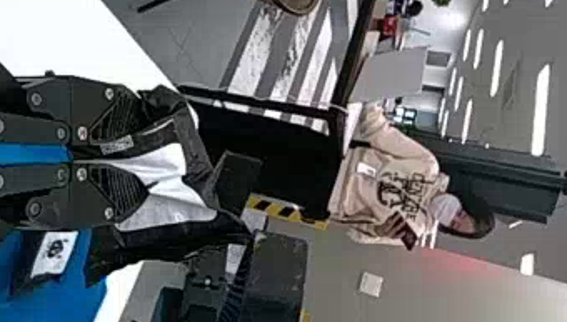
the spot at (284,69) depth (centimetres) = 340
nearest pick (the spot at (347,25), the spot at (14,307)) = spot at (14,307)
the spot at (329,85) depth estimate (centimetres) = 536
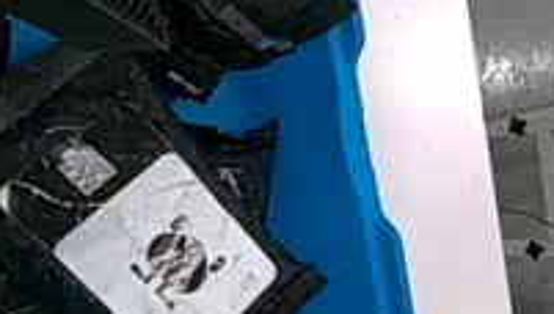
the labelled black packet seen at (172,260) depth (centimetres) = 22
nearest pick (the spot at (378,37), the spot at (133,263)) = spot at (133,263)
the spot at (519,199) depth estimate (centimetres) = 176
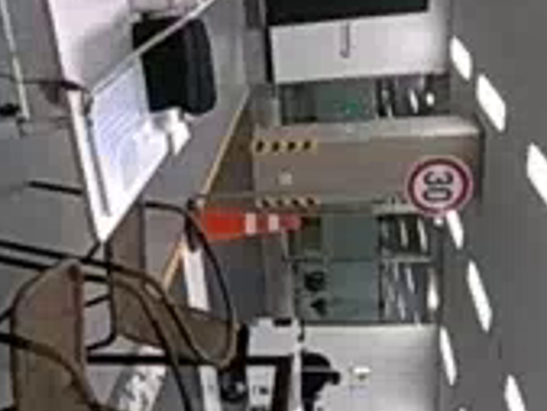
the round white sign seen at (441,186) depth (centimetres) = 522
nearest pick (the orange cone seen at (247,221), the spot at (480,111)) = orange cone seen at (247,221)
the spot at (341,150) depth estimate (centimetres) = 863
